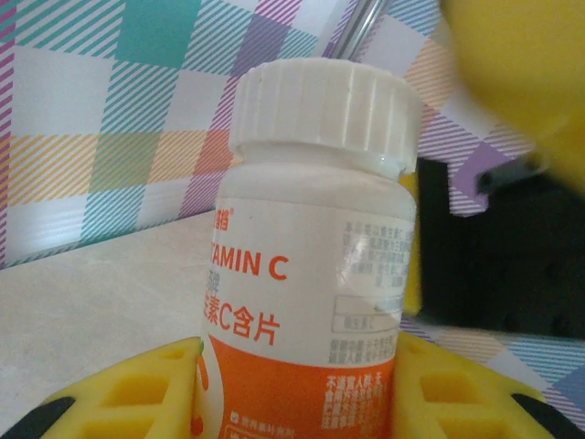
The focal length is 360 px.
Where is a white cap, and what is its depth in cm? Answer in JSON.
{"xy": [313, 101], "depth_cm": 6.8}
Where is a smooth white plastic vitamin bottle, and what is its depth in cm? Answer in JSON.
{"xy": [313, 224], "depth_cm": 6.6}
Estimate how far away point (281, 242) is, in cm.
6.7
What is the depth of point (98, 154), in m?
0.43
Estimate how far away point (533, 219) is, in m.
0.11
